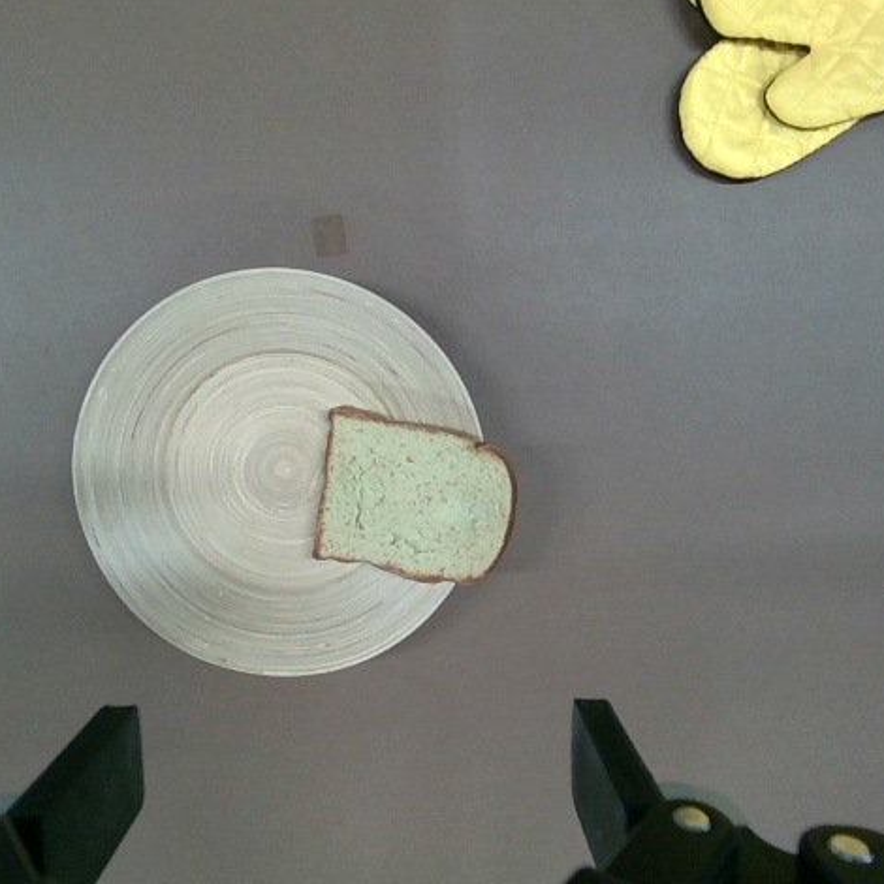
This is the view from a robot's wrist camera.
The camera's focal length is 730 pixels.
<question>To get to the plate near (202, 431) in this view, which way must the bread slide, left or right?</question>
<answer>Left</answer>
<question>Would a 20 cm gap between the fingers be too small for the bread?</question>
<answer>Nope</answer>
